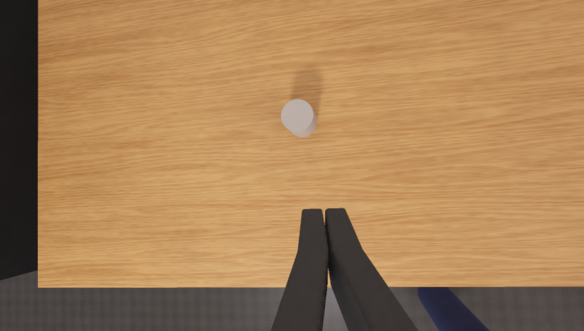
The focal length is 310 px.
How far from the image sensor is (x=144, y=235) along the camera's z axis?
0.379 m

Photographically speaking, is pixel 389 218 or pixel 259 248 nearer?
pixel 389 218

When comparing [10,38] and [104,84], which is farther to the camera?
[10,38]

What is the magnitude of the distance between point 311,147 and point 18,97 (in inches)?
21.51

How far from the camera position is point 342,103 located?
1.132 feet

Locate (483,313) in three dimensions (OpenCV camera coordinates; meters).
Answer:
(0.566, 0.437, 0.920)

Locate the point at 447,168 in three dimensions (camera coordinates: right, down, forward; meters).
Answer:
(0.161, 0.003, 0.321)

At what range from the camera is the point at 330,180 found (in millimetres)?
342

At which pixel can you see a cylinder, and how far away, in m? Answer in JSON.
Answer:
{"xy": [299, 118], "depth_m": 0.315}

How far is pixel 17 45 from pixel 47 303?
107.7 centimetres

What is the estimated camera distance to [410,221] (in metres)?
0.325

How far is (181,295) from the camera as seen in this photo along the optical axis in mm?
1093

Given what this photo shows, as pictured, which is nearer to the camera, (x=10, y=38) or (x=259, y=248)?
(x=259, y=248)

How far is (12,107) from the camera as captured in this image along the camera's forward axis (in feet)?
1.748

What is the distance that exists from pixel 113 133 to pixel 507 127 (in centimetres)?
45.2

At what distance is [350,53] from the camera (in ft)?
1.138

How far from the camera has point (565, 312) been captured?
88.3 cm

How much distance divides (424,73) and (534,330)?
0.977 m
